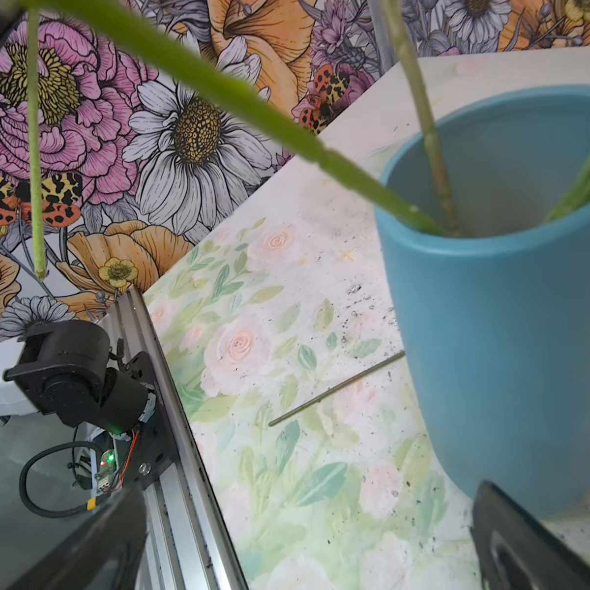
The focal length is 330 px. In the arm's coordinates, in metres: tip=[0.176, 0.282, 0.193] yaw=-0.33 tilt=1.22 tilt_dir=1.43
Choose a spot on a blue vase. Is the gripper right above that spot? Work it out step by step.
Blue vase: at (516, 304)
Where the gripper would land: (426, 564)
Offset right in the image: about 0.068 m
Offset up in the image: about 0.034 m
Image right, in the arm's axes = (cos(yaw), sin(yaw)) = (cos(-0.33), sin(-0.33)) = (0.946, -0.324)
Image up, in the arm's axes = (-sin(yaw), cos(yaw)) = (0.324, 0.946)
Move = offset right * image right + offset up * image up = 0.068 * (0.946, -0.324) + 0.034 * (0.324, 0.946) = (0.075, 0.010) m
New position = tip + move = (0.176, 0.282) + (0.075, 0.010) = (0.251, 0.292) m
Length of the move = sqrt(0.075^2 + 0.010^2) = 0.076 m
Lined up (within 0.02 m)? 0.076 >= 0.02, so no
